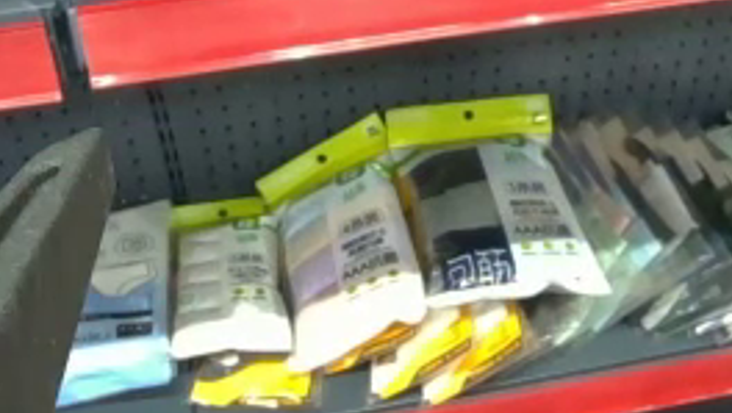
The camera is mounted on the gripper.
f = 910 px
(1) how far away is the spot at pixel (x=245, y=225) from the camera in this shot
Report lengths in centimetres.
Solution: 85.7 centimetres
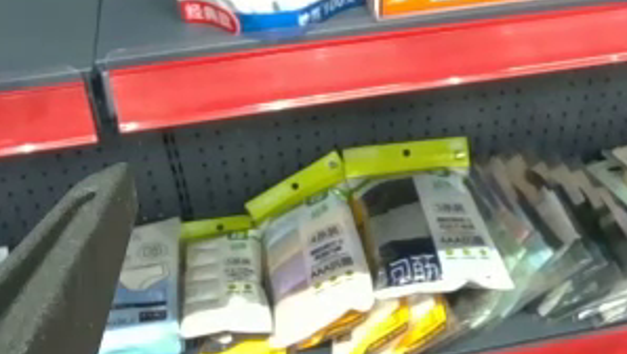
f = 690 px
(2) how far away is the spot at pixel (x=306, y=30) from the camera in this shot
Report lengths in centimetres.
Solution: 45.2 centimetres
